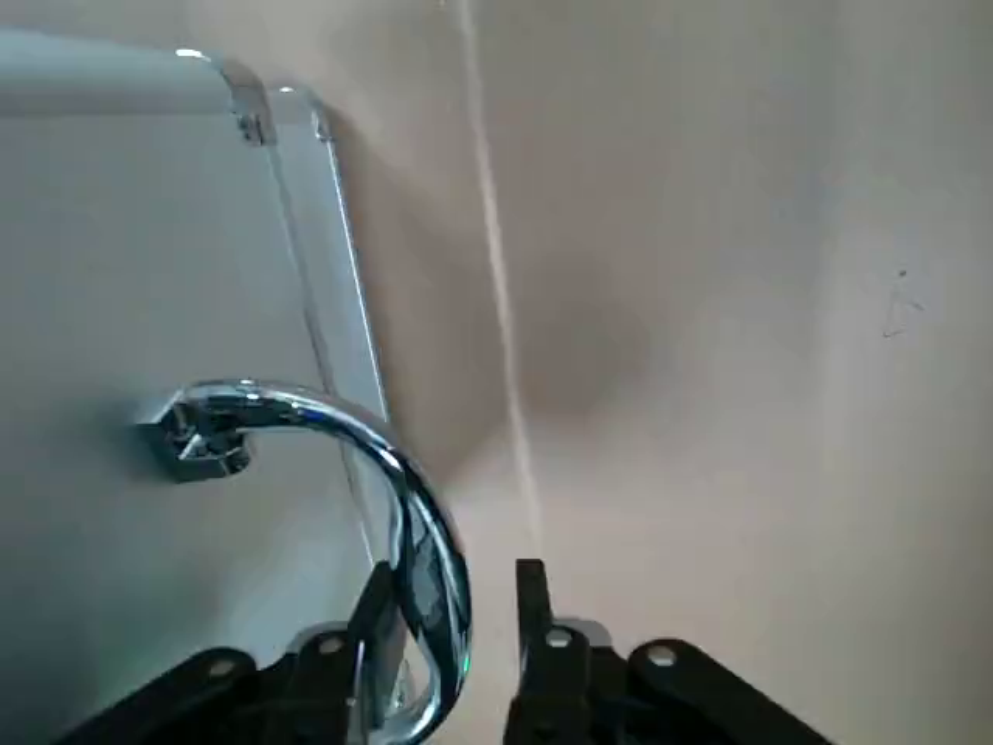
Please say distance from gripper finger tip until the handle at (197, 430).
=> Estimated at 3.0 in.
